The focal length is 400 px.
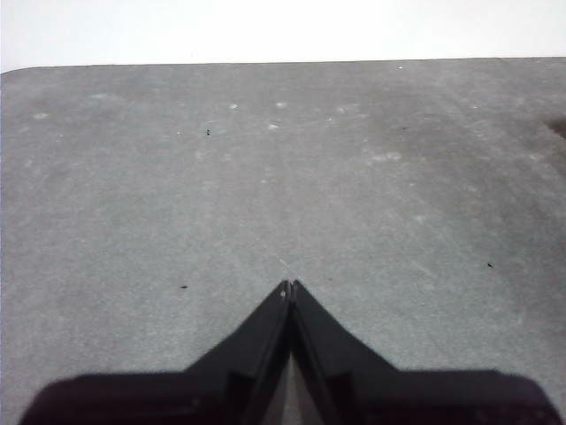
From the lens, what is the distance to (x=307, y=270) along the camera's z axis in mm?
289

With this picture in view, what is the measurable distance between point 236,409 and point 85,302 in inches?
9.38

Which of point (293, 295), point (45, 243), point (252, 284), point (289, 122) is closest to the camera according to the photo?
point (293, 295)

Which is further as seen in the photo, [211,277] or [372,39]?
[372,39]

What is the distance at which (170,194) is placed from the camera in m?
0.367

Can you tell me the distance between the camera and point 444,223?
33.6 centimetres

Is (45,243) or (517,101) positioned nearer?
(45,243)

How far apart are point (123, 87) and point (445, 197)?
1.587 ft

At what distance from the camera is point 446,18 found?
27.61 inches

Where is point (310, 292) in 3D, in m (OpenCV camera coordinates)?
(0.014, 0.054, 0.270)

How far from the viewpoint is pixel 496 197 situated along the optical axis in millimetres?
368

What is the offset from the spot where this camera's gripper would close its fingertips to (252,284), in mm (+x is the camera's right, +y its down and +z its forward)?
(-26, 23, 144)

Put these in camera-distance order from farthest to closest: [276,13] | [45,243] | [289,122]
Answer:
[276,13] > [289,122] > [45,243]

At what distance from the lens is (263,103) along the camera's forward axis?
55.5 cm

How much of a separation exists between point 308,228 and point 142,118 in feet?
0.979

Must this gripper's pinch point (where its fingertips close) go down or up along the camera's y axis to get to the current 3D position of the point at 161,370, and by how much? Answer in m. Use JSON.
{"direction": "down", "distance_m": 0.060}

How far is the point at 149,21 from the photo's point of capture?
658 mm

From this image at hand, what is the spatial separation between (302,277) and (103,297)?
133 millimetres

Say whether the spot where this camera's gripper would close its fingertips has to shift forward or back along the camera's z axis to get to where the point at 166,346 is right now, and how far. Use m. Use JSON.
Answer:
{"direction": "forward", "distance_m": 0.103}

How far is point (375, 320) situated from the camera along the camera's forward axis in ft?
0.833

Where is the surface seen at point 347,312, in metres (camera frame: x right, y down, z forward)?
(0.037, 0.064, 0.257)

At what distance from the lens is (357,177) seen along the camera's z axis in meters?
0.396

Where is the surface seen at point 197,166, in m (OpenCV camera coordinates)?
(-0.094, -0.047, 0.408)

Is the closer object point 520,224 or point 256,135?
point 520,224

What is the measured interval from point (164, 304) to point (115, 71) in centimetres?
53.1

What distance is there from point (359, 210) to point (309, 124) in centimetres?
18.9

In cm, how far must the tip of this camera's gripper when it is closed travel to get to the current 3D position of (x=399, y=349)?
13.3
